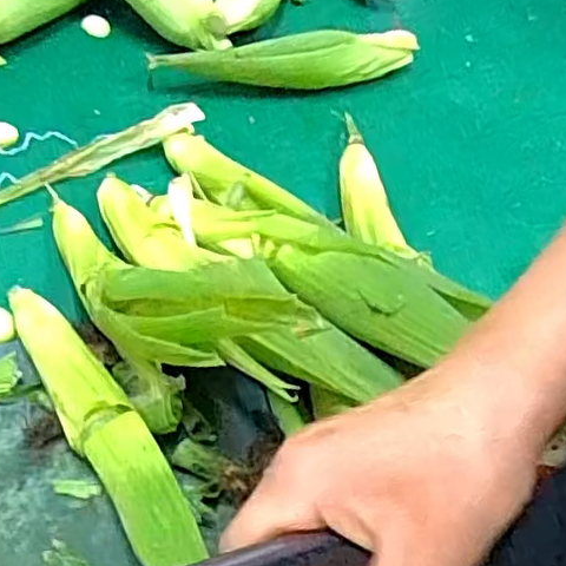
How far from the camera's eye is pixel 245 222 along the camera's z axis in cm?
51.8

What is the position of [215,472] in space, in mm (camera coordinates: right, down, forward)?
(-39, 105, 419)

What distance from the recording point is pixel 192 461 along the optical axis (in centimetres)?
42.4

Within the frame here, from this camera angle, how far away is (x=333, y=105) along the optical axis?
0.689 m

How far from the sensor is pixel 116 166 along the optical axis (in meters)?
0.589

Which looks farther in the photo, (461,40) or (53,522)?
(461,40)

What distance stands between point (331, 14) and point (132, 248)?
1.280ft

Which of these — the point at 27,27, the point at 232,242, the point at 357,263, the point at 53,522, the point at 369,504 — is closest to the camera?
the point at 369,504

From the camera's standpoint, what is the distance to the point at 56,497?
1.348 feet

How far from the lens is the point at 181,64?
0.633m

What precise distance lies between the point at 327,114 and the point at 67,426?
0.386 m

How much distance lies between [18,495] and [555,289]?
0.297 meters

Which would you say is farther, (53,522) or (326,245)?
(326,245)

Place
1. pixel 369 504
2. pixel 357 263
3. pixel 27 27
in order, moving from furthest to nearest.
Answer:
pixel 27 27
pixel 357 263
pixel 369 504

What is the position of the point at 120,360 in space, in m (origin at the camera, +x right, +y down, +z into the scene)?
(-0.098, 0.046, 0.445)

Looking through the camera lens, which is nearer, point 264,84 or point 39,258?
point 39,258

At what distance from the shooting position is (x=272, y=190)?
570 millimetres

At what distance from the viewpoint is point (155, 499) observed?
1.238ft

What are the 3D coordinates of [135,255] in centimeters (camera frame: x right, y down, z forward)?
(-9.9, -1.8, 49.3)

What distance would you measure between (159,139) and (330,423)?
0.390m

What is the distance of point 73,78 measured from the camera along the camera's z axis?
645 mm

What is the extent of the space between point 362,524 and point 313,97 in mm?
508

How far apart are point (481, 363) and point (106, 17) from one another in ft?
1.862
